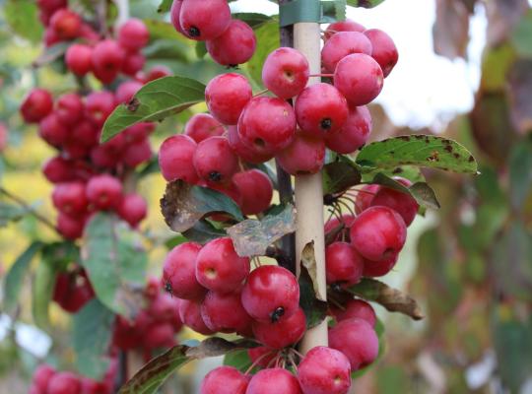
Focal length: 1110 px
the wooden stake located at (x=311, y=187) est. width - 1.2 cm.
the red sentinel crabapple located at (x=271, y=294) aperture needed - 2.8 cm.
the green leaf located at (x=418, y=154) length - 5.9 cm.
